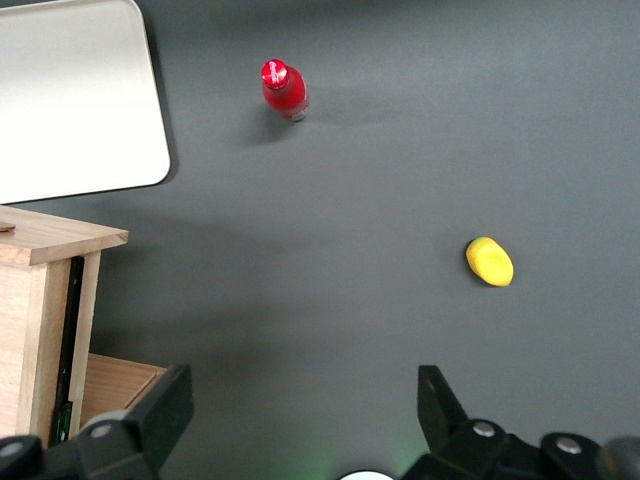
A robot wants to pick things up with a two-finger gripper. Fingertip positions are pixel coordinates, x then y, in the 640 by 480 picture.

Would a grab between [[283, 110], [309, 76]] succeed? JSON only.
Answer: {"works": false, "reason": "slips"}

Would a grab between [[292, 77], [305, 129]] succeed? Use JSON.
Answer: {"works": false, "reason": "finger_hits_object"}

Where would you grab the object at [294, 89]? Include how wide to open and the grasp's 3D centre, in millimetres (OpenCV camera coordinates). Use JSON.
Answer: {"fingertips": [[261, 96], [303, 71]], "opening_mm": 52, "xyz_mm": [-46, -171, 418]}

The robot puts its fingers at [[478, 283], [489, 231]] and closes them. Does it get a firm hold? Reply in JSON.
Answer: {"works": true}

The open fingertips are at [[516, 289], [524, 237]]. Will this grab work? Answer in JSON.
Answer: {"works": false, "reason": "misses"}

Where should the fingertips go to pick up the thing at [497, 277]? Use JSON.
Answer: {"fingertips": [[466, 273], [505, 248]]}

